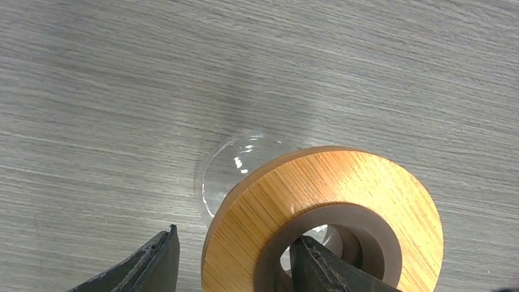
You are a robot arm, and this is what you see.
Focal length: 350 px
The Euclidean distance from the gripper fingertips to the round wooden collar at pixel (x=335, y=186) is 0.048 m.
